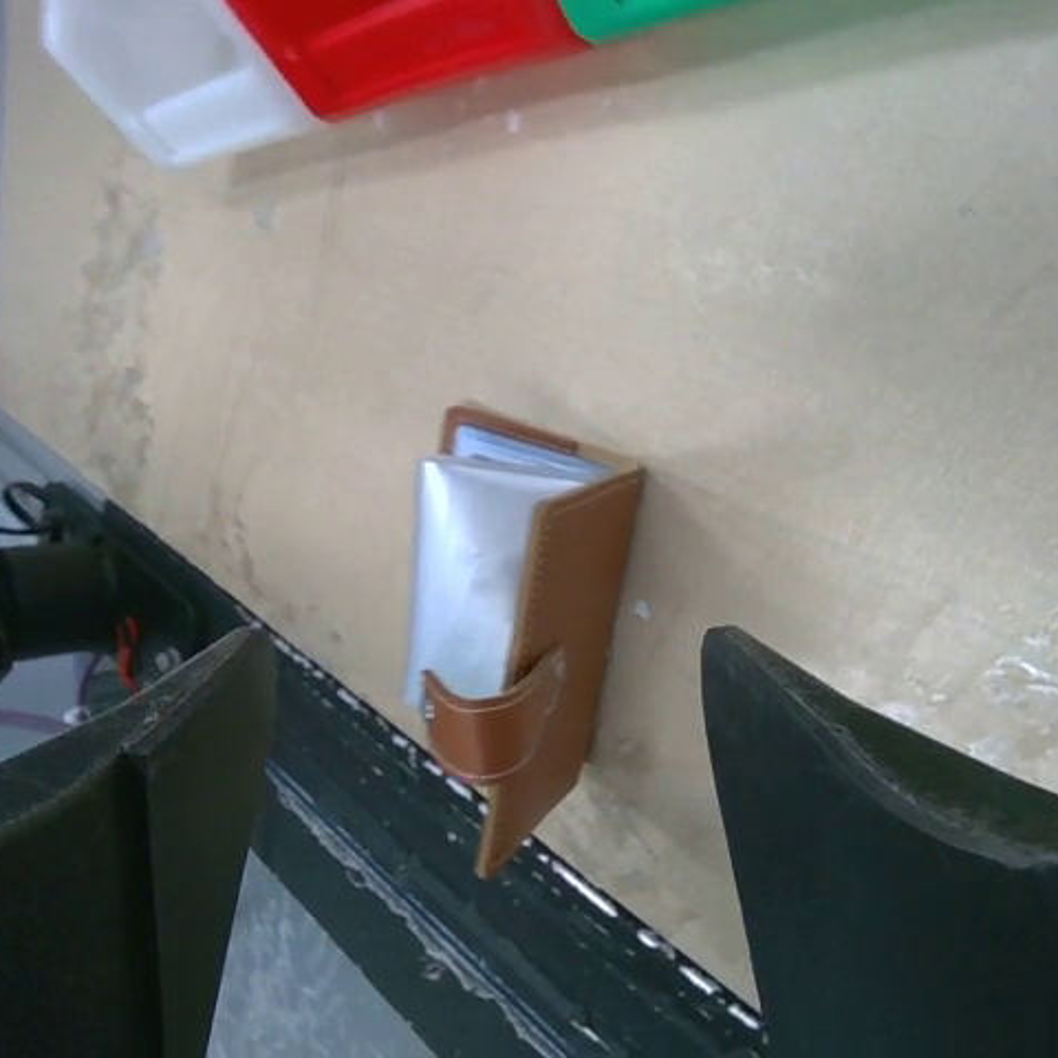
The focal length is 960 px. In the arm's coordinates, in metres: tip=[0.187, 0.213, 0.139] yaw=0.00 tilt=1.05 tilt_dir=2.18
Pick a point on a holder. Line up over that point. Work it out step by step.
Holder: pixel (563, 640)
Spot straight below the gripper: (865, 565)
Gap right in the picture ≈ -0.071 m
Gap up in the picture ≈ -0.025 m
Picture right, in the arm's axes = (cos(yaw), sin(yaw)) = (cos(0.00), sin(0.00)) = (1.000, 0.000)
Picture up, in the arm's axes = (-sin(yaw), cos(yaw)) = (0.000, 1.000)
Move = gap right × picture right + gap up × picture up = -0.071 × (1.000, 0.000) + (-0.025) × (0.000, 1.000) = (-0.071, -0.025) m
Goal = tip + move = (0.187, 0.213) + (-0.071, -0.025) = (0.116, 0.188) m
Length of the move = √((-0.071)² + (-0.025)²) = 0.075 m
Lined up before moving (within 0.02 m)? 0.075 ≥ 0.02, so no
